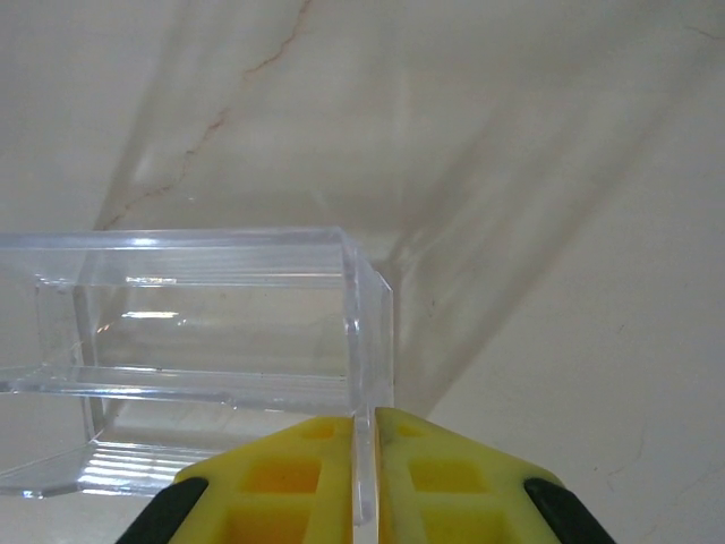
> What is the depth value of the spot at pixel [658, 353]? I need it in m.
About 0.124 m.
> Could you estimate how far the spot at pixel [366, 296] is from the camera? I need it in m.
Close to 0.129 m.
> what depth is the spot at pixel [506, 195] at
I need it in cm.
12.0 cm.
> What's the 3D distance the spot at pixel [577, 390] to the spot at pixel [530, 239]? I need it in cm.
Just about 4.7 cm.
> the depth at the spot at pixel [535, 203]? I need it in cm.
Maybe 12.0 cm.
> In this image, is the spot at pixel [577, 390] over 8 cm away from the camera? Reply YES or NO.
YES
